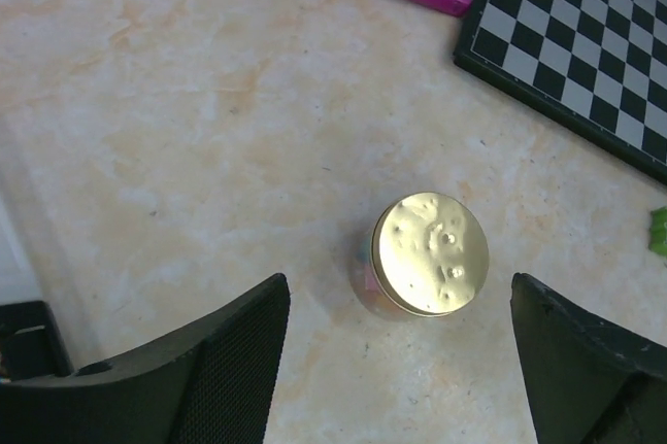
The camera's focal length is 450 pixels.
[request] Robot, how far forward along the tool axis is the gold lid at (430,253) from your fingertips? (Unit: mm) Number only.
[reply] 94
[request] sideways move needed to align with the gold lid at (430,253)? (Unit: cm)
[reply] right: 2.0
